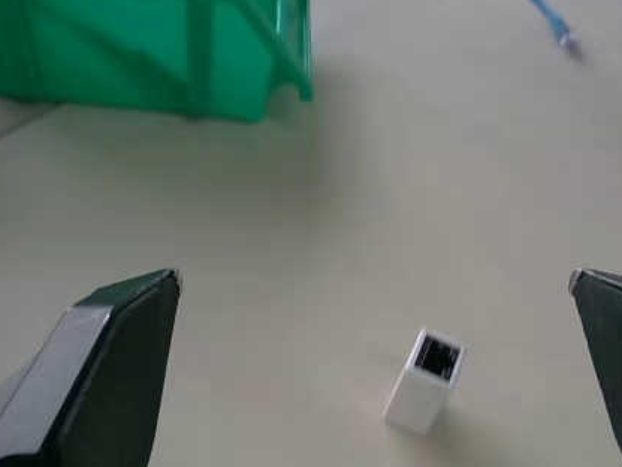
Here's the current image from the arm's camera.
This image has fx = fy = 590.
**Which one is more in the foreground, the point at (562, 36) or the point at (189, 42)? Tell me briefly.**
The point at (189, 42), I think.

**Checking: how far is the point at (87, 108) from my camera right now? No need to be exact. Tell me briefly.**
The camera is 0.32 m from the point at (87, 108).

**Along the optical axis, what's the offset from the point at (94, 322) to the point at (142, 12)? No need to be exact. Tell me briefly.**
Roughly 0.20 m.

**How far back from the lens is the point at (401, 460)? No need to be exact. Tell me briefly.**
0.20 m, roughly.

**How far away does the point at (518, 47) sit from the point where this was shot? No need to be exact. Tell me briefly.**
Its depth is about 0.42 m.

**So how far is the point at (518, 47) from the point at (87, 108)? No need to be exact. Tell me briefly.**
About 0.30 m apart.

